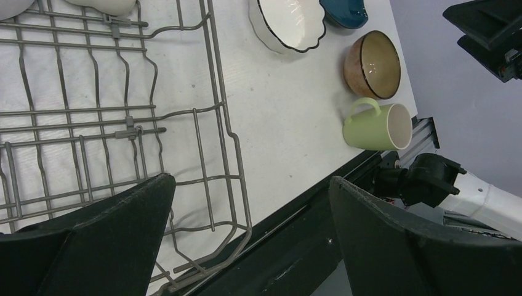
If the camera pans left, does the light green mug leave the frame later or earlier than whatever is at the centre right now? earlier
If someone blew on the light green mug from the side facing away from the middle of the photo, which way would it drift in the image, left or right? left
